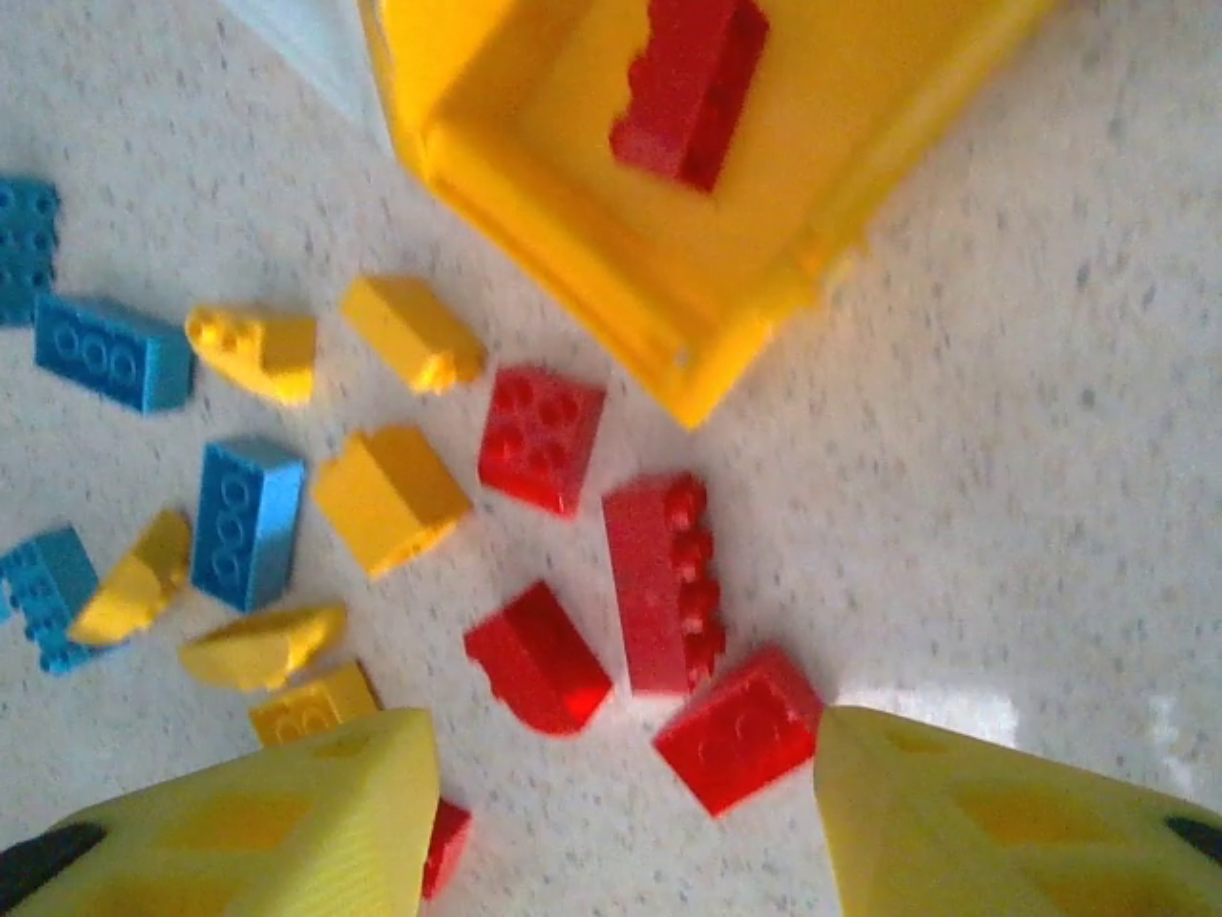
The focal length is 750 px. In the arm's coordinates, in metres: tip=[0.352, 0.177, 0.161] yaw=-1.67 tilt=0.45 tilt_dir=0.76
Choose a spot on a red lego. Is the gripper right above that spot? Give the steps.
Red lego: pixel (739, 736)
Where the gripper would land: (789, 499)
Gap right in the image ≈ -0.011 m
Gap up in the image ≈ -0.070 m
Image right, in the arm's axes = (cos(yaw), sin(yaw)) = (cos(-1.67), sin(-1.67)) = (-0.099, -0.995)
Image up, in the arm's axes = (-sin(yaw), cos(yaw)) = (0.995, -0.099)
Move = gap right × image right + gap up × image up = -0.011 × (-0.099, -0.995) + (-0.070) × (0.995, -0.099) = (-0.069, 0.018) m
New position = tip + move = (0.352, 0.177) + (-0.069, 0.018) = (0.283, 0.195) m
Distance to move = √((-0.069)² + 0.018²) = 0.071 m
Lined up (within 0.02 m)? 0.071 ≥ 0.02, so no
